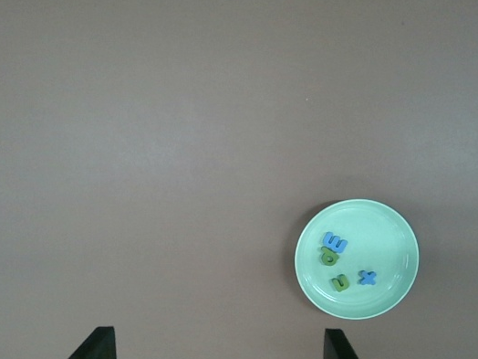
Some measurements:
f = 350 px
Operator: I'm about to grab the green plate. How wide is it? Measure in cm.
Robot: 19.9cm
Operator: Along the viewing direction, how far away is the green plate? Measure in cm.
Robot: 57.5cm
